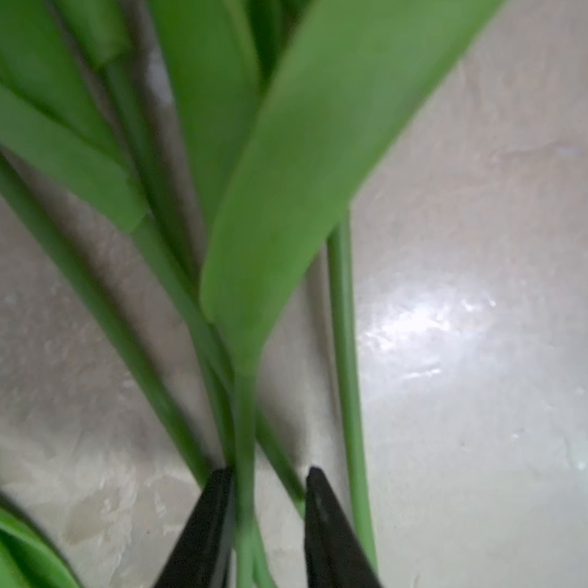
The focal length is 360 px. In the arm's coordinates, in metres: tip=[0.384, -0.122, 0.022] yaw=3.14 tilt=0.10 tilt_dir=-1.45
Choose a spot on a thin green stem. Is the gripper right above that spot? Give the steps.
Thin green stem: pixel (354, 452)
Where the gripper would land: (264, 469)
Offset right in the image ~ 0.024 m
Offset up in the image ~ 0.007 m
Image right, in the arm's axes = (cos(yaw), sin(yaw)) = (cos(3.14), sin(3.14)) = (-1.000, 0.002)
Image up, in the arm's axes = (-sin(yaw), cos(yaw)) = (-0.002, -1.000)
Move = offset right * image right + offset up * image up = 0.024 * (-1.000, 0.002) + 0.007 * (-0.002, -1.000) = (-0.024, -0.007) m
Goal = tip + move = (0.384, -0.122) + (-0.024, -0.007) = (0.360, -0.129) m
Length of the move = sqrt((-0.024)**2 + (-0.007)**2) = 0.025 m
Lined up (within 0.02 m)? 0.025 >= 0.02, so no
